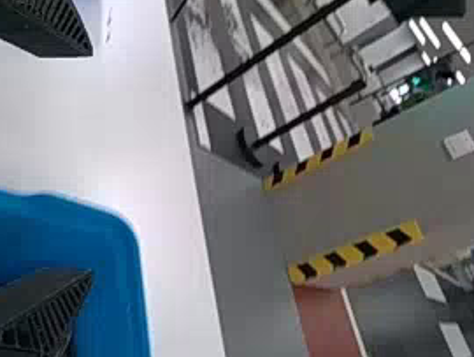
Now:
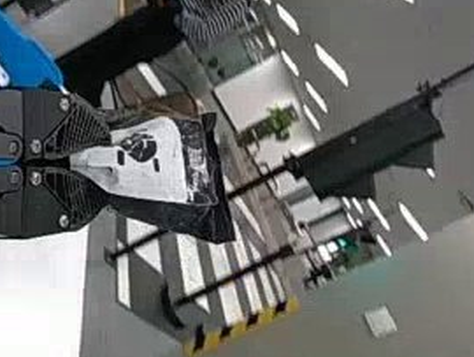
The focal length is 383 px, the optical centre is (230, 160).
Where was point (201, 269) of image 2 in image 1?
[271, 115]
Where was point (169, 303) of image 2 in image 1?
[246, 145]
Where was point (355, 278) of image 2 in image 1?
[436, 102]
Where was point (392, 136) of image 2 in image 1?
out of view
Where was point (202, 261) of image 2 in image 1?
[271, 106]
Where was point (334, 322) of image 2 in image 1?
[410, 149]
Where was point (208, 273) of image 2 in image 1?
[278, 117]
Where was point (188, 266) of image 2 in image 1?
[259, 112]
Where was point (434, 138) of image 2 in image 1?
out of view
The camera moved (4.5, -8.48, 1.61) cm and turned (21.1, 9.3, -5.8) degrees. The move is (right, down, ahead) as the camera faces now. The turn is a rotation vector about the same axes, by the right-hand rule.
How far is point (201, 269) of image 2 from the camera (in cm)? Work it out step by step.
Same point in image 1: (271, 115)
Lens distortion: small
Without the rotation = (271, 115) rotated by (-21.1, -9.3, 5.8) degrees = (205, 260)
Disparity in y = 260 - 269 = -9 px, too small to triangulate
Estimated depth ≈ 346.8 cm
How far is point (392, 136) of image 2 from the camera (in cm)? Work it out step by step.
Same point in image 1: out of view, so can't triangulate
Estimated depth ≈ 194.8 cm
